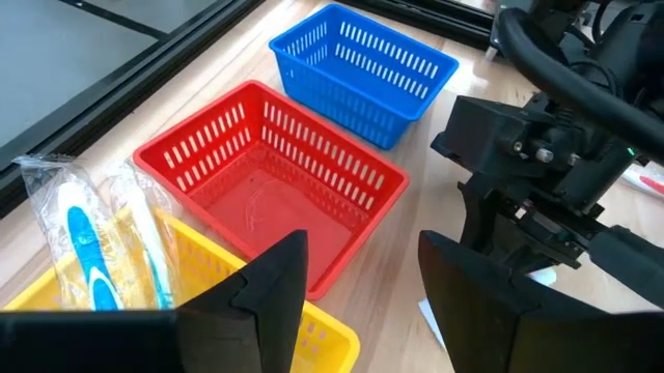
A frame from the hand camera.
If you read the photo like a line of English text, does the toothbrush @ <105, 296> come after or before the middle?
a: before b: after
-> a
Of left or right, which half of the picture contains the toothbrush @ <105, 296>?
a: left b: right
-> a
